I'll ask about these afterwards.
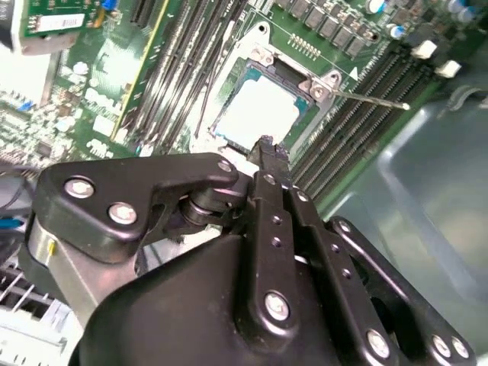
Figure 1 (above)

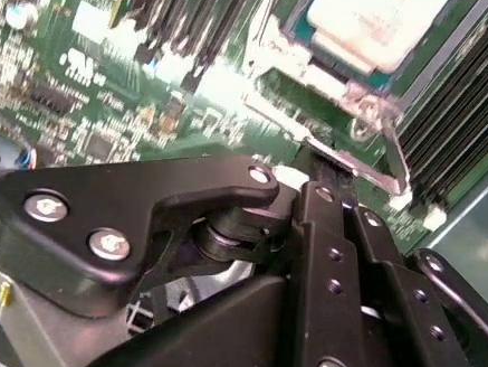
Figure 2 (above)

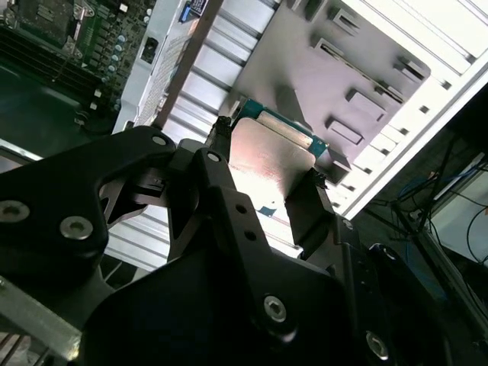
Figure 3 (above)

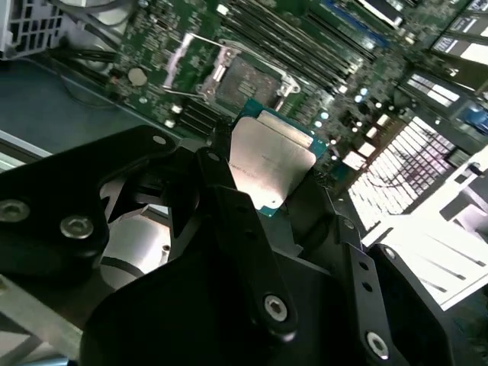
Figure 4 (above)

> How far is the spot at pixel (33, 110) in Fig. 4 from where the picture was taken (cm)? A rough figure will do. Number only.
27
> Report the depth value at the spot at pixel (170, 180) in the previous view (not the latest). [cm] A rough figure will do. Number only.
10
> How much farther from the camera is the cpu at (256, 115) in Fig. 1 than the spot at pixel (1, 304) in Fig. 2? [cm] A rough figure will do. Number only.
13
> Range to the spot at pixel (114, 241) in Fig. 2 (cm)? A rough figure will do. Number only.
7
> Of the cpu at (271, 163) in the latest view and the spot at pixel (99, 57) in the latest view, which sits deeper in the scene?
spot at pixel (99, 57) in the latest view
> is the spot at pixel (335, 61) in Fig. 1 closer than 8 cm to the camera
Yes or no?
No.
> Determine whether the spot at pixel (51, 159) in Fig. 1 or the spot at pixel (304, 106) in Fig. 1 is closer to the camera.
spot at pixel (304, 106) in Fig. 1
